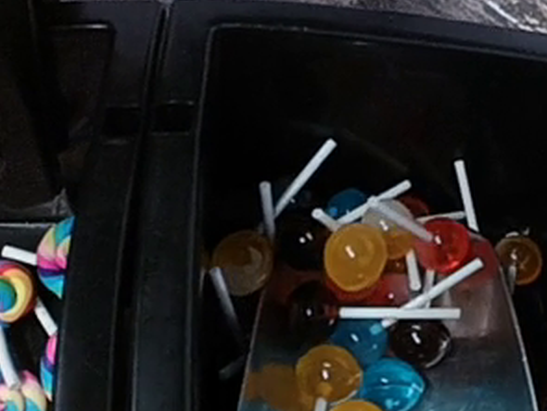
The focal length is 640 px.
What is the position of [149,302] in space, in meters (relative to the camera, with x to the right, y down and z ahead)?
(-0.019, 0.014, 0.094)

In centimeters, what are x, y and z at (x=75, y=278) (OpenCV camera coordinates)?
(-3.1, 1.1, 9.6)

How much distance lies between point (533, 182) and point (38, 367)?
5.70 inches

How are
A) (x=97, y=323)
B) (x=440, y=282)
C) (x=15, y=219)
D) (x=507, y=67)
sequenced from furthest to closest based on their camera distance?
(x=15, y=219)
(x=440, y=282)
(x=507, y=67)
(x=97, y=323)

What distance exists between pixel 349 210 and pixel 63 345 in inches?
3.84

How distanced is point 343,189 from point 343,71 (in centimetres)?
4.3

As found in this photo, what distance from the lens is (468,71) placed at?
138 mm

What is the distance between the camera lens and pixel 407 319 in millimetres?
156

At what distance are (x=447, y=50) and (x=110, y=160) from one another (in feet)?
0.248

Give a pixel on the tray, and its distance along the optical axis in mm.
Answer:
[416,24], 135 mm

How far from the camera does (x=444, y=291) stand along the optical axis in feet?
0.527

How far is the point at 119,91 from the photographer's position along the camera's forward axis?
116 mm

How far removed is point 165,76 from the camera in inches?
4.63

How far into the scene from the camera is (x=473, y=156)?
160 mm

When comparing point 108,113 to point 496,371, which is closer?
point 108,113

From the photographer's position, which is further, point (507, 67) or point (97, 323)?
point (507, 67)

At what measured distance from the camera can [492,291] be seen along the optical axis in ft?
0.520

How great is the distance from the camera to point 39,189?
153 millimetres
